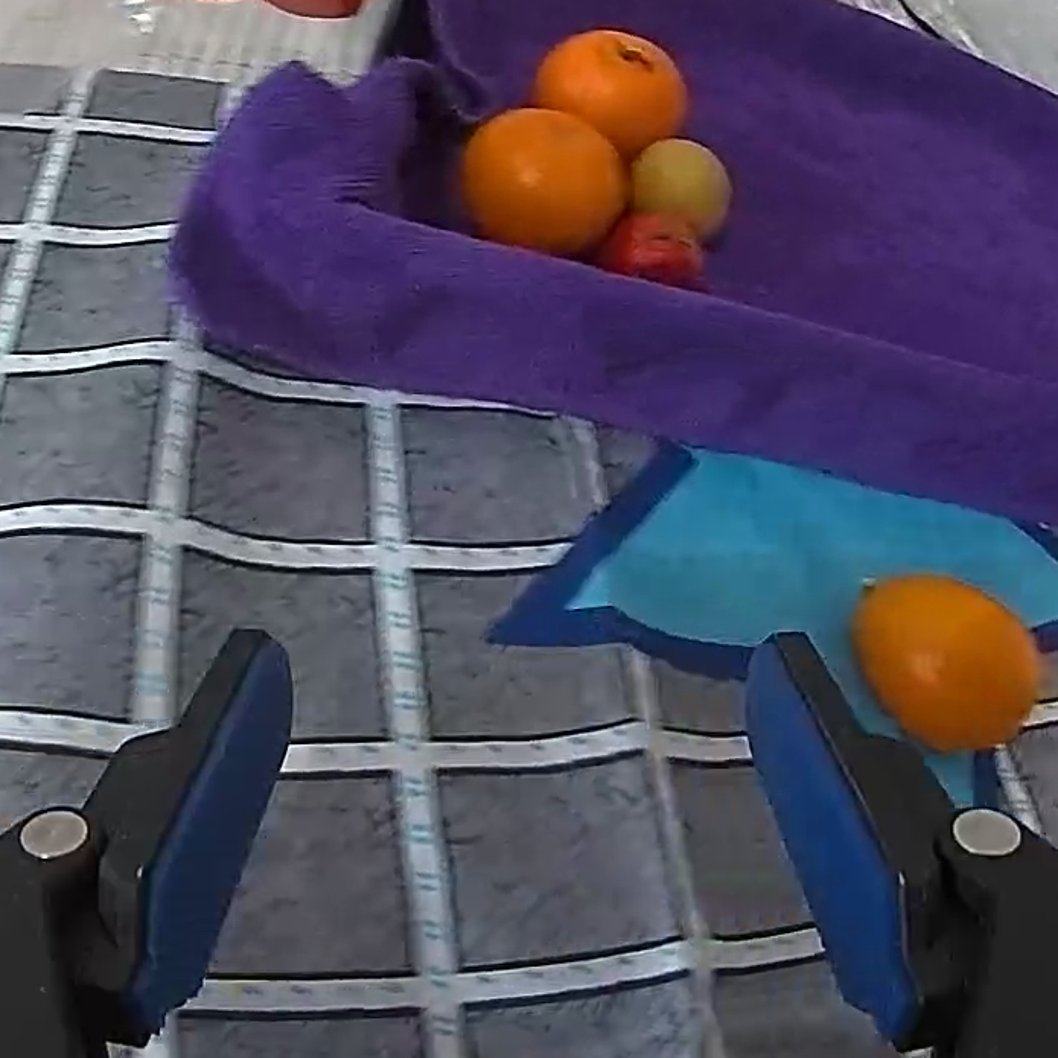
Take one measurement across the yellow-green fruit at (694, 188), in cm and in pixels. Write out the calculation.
Physical size ~ 2.7 cm
Edge pixels: (634, 163), (730, 204)
Apparent size = sqrt((730 - 634)**2 + (204 - 163)**2) = 104 px
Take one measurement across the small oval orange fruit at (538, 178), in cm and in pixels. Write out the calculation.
Physical size ~ 4.0 cm
Edge pixels: (462, 161), (626, 199)
Apparent size = sqrt((626 - 462)**2 + (199 - 161)**2) = 168 px
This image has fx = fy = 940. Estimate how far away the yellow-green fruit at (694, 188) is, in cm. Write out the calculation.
Depth = focal length * physical size / apparent size = 940 * 2.7 / 104 = 24.4 cm
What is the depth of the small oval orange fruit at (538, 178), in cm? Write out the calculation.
Depth = focal length * physical size / apparent size = 940 * 4.0 / 168 = 22.4 cm
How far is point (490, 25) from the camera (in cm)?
29.1
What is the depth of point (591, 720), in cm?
15.5
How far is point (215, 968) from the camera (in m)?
0.11
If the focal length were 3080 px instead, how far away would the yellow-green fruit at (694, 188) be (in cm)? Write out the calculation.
Depth = focal length * physical size / apparent size = 3080 * 2.7 / 104 = 80.0 cm
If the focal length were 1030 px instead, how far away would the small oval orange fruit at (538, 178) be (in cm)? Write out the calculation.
Depth = focal length * physical size / apparent size = 1030 * 4.0 / 168 = 24.5 cm
